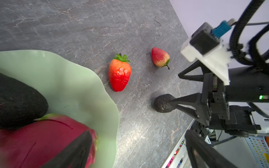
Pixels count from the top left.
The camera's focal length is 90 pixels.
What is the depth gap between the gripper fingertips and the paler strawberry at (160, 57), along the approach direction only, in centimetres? 25.2 cm
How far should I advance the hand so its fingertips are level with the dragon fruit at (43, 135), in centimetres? 1.1 cm
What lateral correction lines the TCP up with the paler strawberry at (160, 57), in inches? right by 3.3 in
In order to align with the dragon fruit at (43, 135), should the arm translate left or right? left
